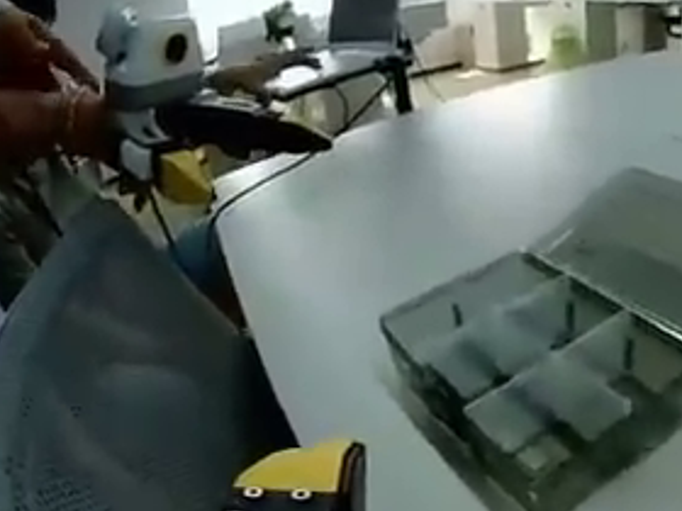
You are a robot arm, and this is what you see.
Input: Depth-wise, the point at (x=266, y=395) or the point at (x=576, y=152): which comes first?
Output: The point at (x=266, y=395)
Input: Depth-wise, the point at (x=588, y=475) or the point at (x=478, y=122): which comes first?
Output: The point at (x=588, y=475)
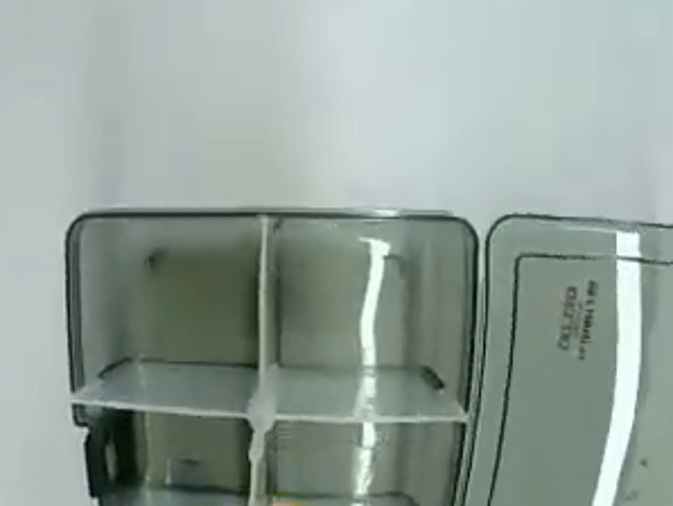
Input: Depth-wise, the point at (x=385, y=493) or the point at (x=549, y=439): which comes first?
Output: The point at (x=549, y=439)
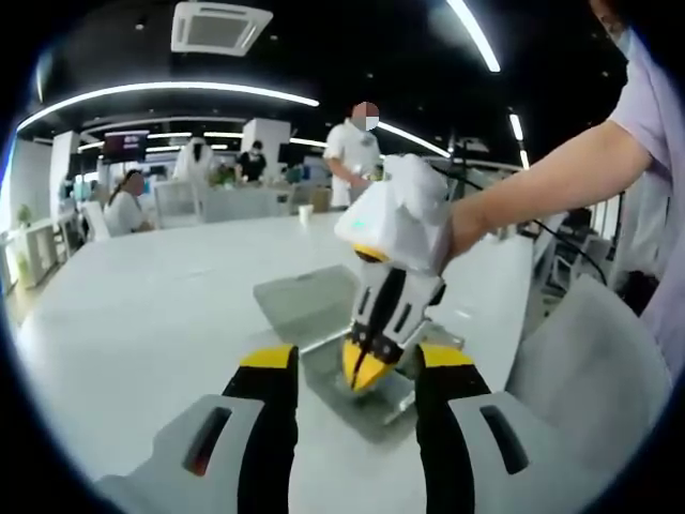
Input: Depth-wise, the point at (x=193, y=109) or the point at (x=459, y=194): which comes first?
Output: The point at (x=459, y=194)
